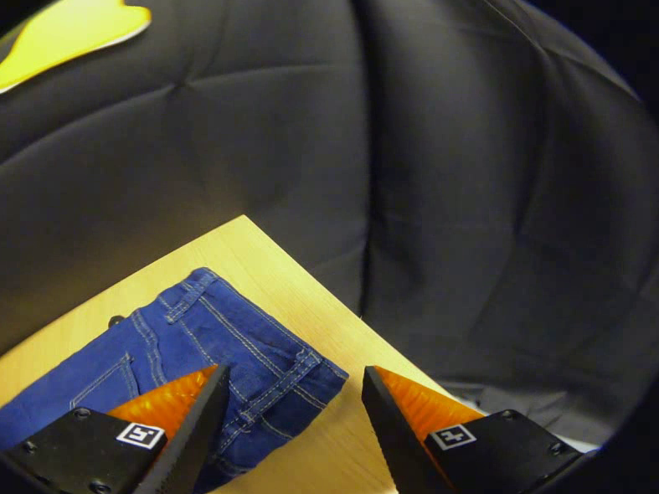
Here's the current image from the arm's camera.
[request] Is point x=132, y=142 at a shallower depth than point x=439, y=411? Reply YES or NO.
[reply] NO
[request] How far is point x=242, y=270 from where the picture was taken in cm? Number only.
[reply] 26.1
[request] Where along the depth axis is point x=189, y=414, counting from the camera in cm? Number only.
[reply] 7.1
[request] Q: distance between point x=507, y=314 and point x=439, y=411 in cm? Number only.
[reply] 44.5
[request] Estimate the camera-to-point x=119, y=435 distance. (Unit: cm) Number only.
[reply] 4.1
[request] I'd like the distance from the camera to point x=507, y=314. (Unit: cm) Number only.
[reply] 40.8
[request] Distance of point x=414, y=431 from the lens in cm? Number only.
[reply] 6.9
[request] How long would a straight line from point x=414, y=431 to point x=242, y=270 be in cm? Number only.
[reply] 23.1
